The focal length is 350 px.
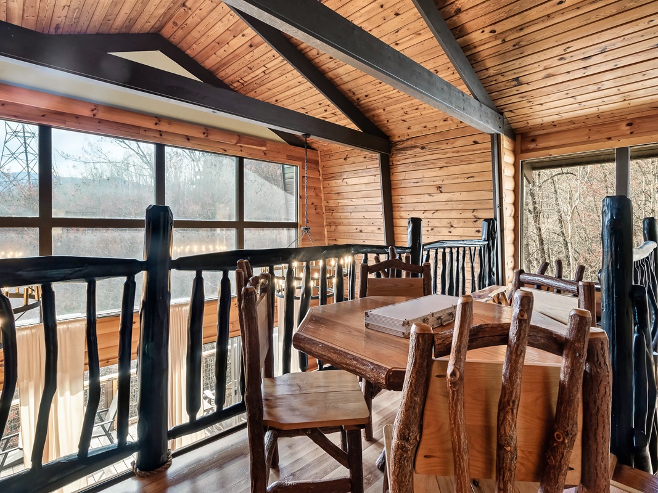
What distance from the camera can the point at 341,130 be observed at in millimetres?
4868

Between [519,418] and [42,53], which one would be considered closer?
[519,418]

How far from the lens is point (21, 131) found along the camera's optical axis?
4.12m

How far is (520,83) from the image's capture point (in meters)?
3.68

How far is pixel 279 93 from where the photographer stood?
5383mm

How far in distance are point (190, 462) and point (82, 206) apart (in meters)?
4.01

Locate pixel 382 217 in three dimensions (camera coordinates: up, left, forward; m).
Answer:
(0.48, -0.90, 5.91)

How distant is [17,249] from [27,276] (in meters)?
3.84

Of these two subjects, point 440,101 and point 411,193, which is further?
point 411,193

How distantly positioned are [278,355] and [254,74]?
157 inches

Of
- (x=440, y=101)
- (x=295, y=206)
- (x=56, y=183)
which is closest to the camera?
(x=440, y=101)

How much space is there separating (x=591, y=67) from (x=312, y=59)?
307 cm

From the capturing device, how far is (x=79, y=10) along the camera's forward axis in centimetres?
371

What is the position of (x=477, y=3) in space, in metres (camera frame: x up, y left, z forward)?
(2.17, -1.33, 3.10)

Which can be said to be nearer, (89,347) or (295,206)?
(89,347)

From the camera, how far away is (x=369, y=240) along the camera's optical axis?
20.5ft

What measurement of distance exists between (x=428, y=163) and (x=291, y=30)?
10.6 ft

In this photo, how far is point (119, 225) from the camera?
4.76m

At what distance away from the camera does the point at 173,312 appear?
4.90 meters

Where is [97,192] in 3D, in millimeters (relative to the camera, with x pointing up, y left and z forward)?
(697, 2982, 4633)

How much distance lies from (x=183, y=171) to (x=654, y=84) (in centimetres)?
565

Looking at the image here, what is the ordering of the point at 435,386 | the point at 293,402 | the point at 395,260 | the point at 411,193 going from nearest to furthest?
1. the point at 435,386
2. the point at 293,402
3. the point at 395,260
4. the point at 411,193

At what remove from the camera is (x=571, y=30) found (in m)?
2.99
